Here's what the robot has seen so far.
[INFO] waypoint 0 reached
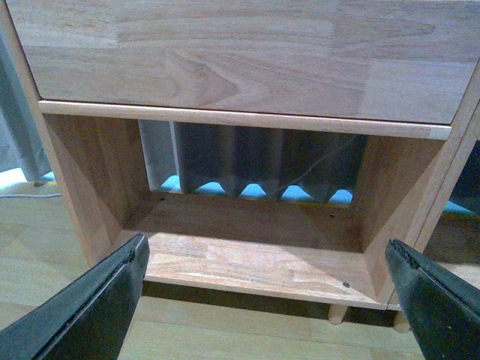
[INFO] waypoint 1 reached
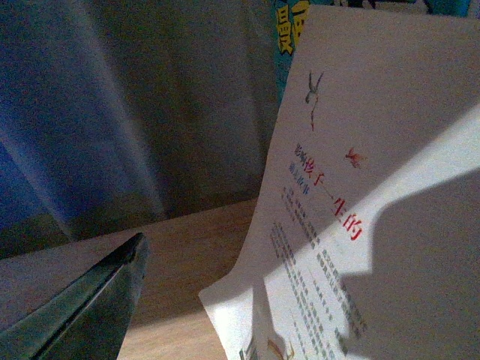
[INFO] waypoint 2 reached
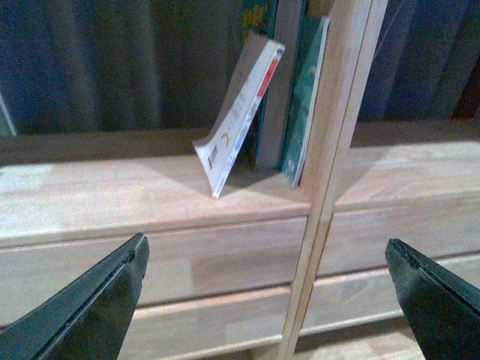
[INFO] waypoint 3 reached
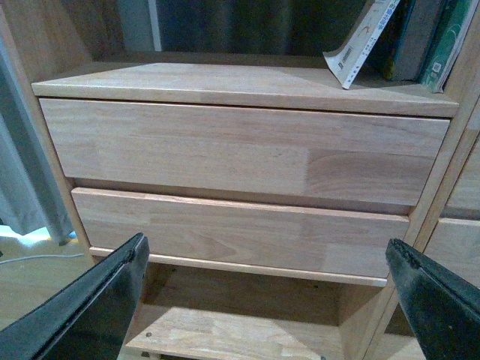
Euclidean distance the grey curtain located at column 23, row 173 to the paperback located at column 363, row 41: 1005 mm
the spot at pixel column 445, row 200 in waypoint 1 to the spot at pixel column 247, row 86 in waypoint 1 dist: 339 mm
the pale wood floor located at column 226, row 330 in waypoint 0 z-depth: 648 mm
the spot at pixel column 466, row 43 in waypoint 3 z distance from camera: 347 mm
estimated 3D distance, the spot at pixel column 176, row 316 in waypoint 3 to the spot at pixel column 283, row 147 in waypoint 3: 622 mm
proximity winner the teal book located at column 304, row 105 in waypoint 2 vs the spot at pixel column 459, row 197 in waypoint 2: the teal book located at column 304, row 105 in waypoint 2
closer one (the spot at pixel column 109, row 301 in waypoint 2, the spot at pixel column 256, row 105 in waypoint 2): the spot at pixel column 109, row 301 in waypoint 2
